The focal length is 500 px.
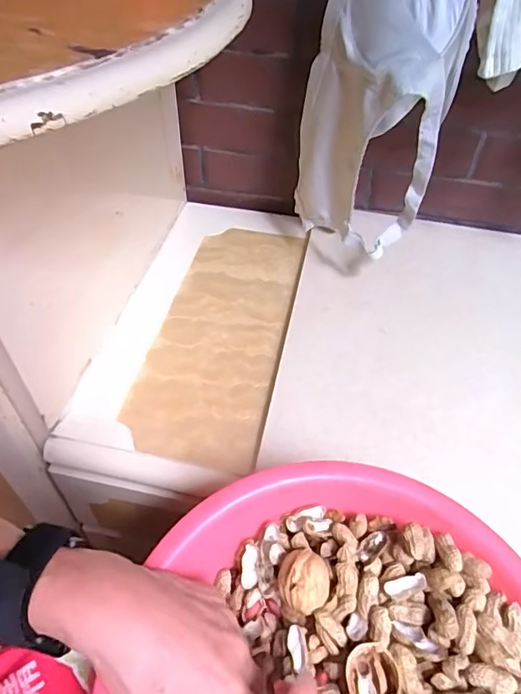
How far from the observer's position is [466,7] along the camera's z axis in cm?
45.5

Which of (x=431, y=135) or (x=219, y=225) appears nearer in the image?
(x=431, y=135)

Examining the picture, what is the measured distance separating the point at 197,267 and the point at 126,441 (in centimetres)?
27.0

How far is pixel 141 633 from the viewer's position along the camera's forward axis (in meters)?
0.253

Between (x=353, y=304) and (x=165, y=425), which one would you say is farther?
(x=353, y=304)

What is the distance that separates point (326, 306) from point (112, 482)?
0.995 ft

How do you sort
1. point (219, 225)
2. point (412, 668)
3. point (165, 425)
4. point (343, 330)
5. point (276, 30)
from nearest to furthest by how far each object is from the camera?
1. point (412, 668)
2. point (165, 425)
3. point (343, 330)
4. point (276, 30)
5. point (219, 225)

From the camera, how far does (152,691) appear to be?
247 mm

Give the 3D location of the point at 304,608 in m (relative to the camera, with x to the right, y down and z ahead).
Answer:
(0.028, 0.164, 0.316)

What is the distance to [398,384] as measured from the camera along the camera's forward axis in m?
0.517

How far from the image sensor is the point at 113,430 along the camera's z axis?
0.481m

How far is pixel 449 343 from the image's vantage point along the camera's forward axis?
1.846 feet

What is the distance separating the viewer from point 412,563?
0.335 metres

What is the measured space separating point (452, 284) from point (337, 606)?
0.439 metres

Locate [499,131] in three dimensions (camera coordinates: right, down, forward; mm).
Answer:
(309, -279, 640)

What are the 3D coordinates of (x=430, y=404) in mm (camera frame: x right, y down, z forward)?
(171, 58, 501)

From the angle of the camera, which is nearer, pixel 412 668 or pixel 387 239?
pixel 412 668

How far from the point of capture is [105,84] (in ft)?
0.892

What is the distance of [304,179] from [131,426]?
38.8 centimetres

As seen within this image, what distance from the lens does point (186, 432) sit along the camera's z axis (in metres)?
0.486

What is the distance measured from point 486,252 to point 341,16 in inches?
14.18

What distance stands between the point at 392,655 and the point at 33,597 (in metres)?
0.207

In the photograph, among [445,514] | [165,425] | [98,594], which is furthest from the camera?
[165,425]
